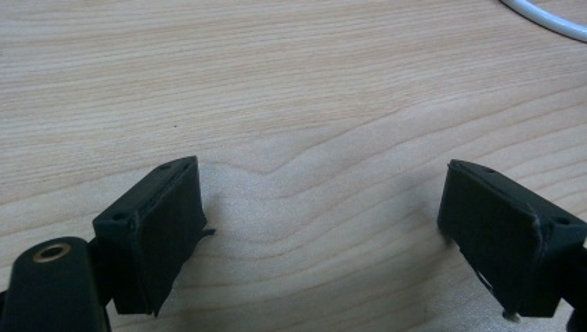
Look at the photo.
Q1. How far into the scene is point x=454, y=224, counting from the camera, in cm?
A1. Maybe 9.2cm.

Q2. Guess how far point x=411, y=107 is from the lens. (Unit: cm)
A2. It's about 14.6cm away.

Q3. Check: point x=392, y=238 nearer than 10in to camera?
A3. Yes

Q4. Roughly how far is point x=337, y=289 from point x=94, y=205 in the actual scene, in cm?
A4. approx 10.0cm

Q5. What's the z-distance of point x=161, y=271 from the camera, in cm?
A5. Around 7.2cm.

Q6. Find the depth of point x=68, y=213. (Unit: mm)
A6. Estimated at 117mm.

